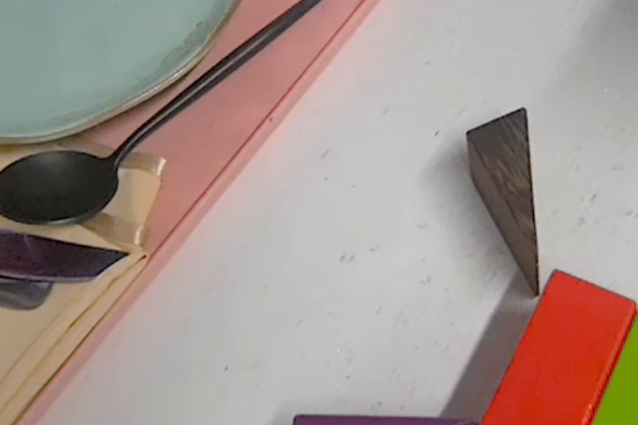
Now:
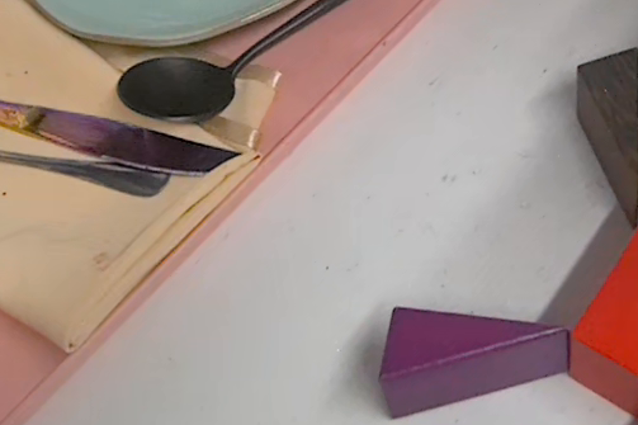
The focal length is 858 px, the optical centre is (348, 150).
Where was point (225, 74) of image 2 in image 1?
[106, 165]
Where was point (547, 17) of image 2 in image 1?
[434, 77]
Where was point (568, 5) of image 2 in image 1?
[455, 63]
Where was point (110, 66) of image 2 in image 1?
out of view
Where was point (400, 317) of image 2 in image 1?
out of view
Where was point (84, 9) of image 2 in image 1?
out of view
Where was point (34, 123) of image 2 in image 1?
out of view
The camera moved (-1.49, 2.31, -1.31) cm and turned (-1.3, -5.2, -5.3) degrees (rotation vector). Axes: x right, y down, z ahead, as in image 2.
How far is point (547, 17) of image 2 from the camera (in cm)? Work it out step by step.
Match in image 1: (434, 77)
Lens distortion: small, but non-square pixels can throw off triangulation
Estimated depth ≈ 40.2 cm
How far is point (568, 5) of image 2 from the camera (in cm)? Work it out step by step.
Match in image 1: (455, 63)
Lens distortion: small, but non-square pixels can throw off triangulation
Estimated depth ≈ 40.4 cm
